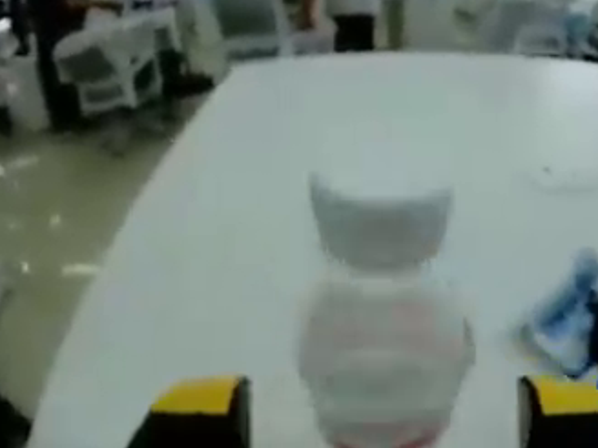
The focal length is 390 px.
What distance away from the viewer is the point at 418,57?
31.09 inches

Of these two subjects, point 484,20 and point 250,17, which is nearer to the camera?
point 484,20

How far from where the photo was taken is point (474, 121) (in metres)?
0.496

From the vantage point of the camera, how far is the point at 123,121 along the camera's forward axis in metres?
2.714

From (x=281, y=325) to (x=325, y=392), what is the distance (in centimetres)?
16.6

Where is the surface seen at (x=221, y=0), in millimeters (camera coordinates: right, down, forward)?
(-499, -1250, 1925)

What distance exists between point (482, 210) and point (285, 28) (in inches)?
78.68

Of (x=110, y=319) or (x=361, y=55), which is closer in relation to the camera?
(x=110, y=319)

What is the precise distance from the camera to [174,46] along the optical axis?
3076mm

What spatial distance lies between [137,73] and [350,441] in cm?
261.5

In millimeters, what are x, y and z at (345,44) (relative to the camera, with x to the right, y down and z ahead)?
(280, -1239, 2466)

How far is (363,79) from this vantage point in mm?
677

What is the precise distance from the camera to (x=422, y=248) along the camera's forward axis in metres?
0.077

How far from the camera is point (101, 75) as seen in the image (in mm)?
2080

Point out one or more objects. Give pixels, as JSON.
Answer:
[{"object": "white table", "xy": [327, 155]}, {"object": "clear plastic bottle", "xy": [383, 339]}]

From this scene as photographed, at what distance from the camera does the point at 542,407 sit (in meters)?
0.073

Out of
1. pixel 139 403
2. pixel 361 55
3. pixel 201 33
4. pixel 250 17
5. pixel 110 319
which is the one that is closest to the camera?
pixel 139 403

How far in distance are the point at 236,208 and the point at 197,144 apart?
0.596ft
